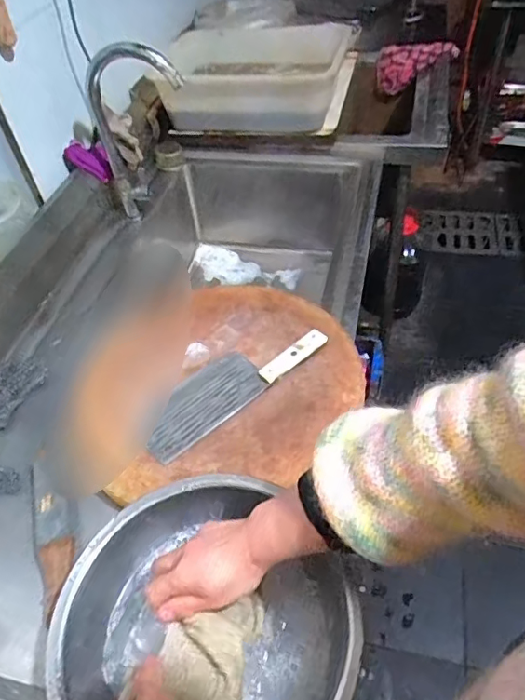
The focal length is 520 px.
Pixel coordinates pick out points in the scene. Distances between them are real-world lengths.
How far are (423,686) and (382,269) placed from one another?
1.266 m

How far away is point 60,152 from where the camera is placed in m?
1.020

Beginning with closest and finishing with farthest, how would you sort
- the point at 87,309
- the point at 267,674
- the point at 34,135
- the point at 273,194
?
the point at 267,674 → the point at 87,309 → the point at 34,135 → the point at 273,194

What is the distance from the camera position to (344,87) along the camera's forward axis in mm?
1649

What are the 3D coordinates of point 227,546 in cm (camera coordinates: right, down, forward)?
(-3.3, 18.5, 49.3)

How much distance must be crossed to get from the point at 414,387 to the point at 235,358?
3.857ft

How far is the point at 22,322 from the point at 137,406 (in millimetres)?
257

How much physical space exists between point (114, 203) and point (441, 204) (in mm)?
1708

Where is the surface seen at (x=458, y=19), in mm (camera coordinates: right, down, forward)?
(880, -1486, 2352)

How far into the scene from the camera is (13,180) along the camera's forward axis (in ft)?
3.224

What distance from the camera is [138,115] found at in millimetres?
1260

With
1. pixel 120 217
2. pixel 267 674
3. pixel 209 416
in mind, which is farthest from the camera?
pixel 120 217

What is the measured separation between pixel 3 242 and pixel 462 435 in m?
0.877

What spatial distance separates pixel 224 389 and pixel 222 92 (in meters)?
0.744

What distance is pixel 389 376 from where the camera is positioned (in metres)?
1.814

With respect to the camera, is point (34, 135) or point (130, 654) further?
point (34, 135)

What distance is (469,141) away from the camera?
2.426 metres

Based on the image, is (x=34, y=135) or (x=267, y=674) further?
(x=34, y=135)

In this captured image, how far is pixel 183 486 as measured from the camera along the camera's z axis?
59.0 cm

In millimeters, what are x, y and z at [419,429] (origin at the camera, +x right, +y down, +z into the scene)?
(109, 55, 363)

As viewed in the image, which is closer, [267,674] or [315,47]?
[267,674]

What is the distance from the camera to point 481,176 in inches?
94.75

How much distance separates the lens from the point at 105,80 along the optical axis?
122.7 cm
